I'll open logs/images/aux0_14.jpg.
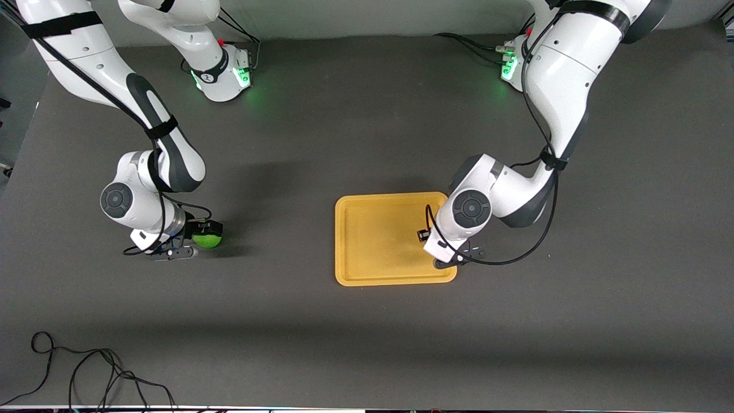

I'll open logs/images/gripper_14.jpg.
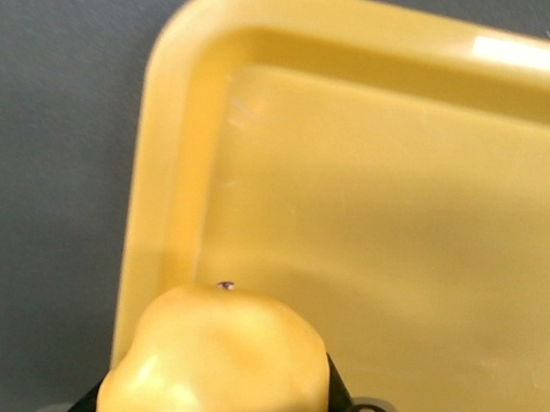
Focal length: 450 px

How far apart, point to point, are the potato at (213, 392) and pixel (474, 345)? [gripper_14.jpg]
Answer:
5.6 inches.
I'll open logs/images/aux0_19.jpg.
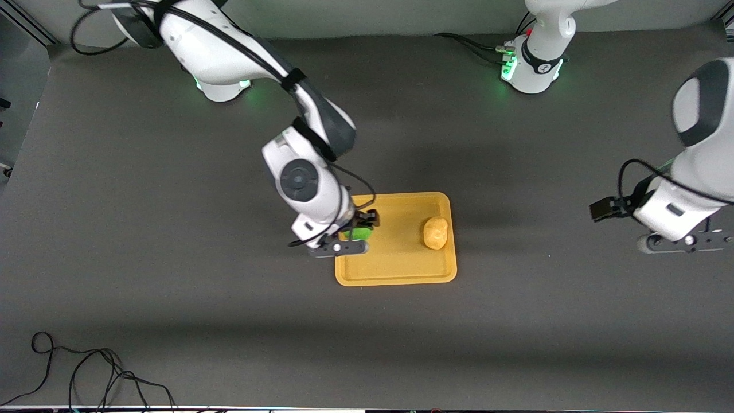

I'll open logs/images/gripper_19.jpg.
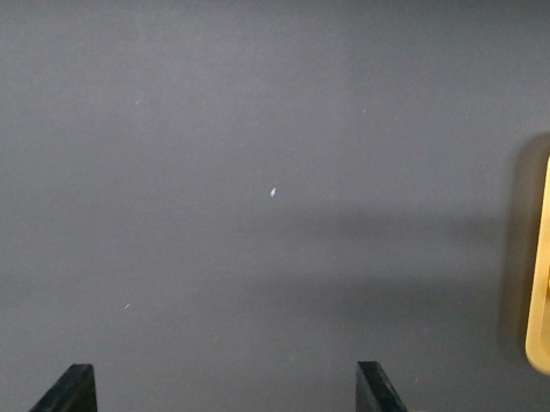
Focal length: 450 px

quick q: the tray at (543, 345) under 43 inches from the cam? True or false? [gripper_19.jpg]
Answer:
True.
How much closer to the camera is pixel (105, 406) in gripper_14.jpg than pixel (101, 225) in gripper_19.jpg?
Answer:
15.1 inches.
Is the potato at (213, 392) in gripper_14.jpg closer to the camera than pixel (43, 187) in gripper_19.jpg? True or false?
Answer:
True.
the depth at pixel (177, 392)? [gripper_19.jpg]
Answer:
21.1 inches.
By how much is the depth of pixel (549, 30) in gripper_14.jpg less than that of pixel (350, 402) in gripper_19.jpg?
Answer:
14.0 inches.
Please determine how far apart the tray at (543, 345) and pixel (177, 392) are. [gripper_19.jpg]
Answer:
16.8 inches.
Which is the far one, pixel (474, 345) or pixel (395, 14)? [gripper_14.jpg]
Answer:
Pixel (474, 345).
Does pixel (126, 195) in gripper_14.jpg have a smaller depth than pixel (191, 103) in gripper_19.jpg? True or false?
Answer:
True.
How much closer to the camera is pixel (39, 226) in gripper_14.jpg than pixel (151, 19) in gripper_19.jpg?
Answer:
10.6 inches.
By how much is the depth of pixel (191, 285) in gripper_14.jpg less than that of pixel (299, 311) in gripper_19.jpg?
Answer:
14.8 inches.
